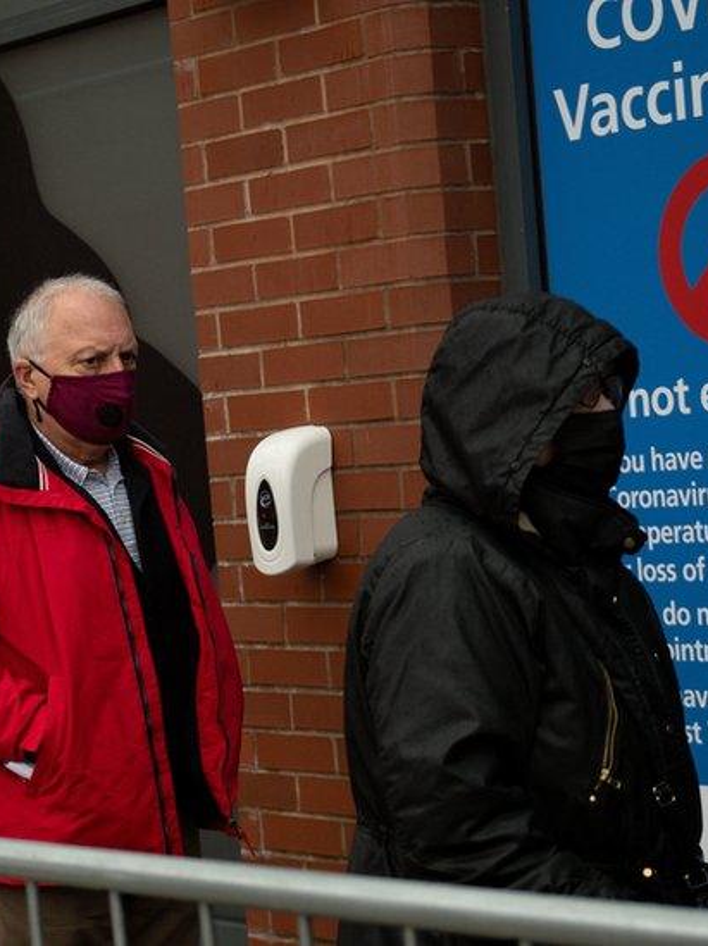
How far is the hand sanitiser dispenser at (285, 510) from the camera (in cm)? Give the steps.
Endpoints: (287, 428), (295, 570)
True size ~ 31.6 cm
Size in pixels = sqrt((295 - 287)**2 + (570 - 428)**2) = 142 px
Focal length ~ 2030 px
Depth = focal length * true size / size in pixels = 2030 * 31.6 / 142 = 451.7 cm
